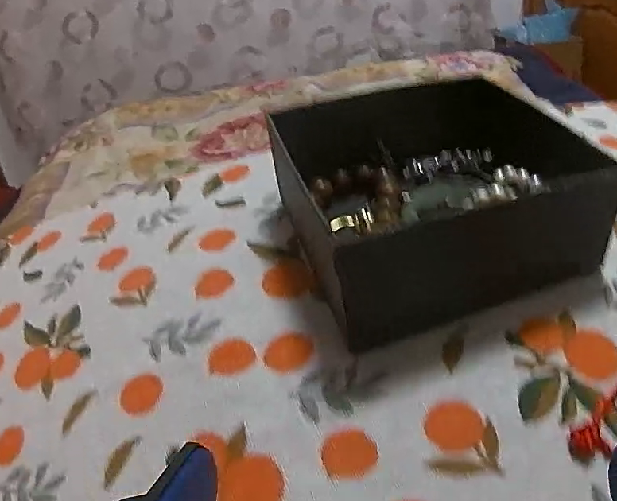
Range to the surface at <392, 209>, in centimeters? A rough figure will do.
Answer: It's 22 cm away.
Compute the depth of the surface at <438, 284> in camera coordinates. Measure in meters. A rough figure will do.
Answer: The camera is 0.17 m from the surface at <438, 284>.
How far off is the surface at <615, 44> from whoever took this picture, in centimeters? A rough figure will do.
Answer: 144 cm.
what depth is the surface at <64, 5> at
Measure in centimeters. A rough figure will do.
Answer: Depth: 165 cm.
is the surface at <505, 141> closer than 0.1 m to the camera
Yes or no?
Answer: no
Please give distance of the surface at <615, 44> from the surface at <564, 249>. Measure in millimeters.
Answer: They're about 1783 mm apart.
